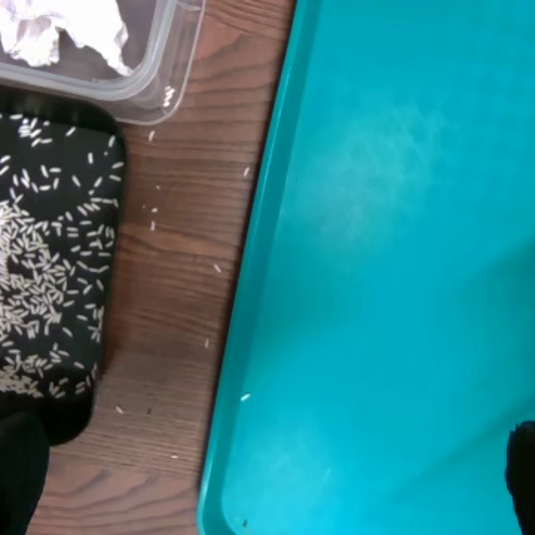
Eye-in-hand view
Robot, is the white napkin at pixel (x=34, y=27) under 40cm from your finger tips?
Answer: Yes
